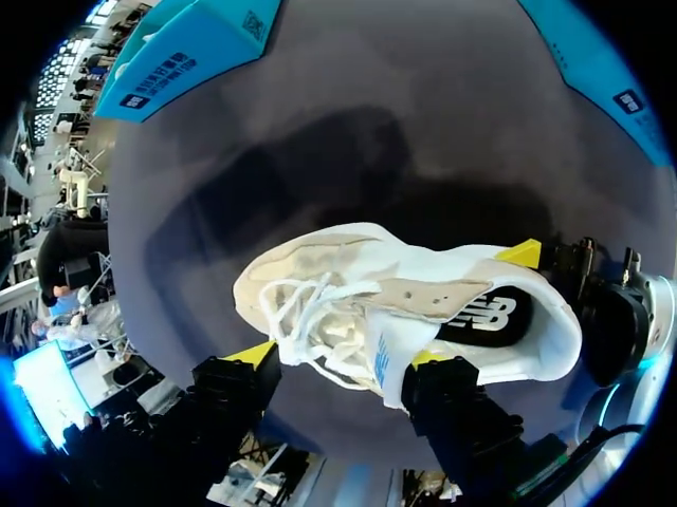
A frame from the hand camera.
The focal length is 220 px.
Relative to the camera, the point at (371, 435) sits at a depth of 25 centimetres.
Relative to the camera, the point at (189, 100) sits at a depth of 24 centimetres.
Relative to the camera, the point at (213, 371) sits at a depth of 8 centimetres.
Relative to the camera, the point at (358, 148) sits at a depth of 19 centimetres.
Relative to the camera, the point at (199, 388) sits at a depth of 7 centimetres.
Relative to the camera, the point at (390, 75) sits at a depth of 17 centimetres.
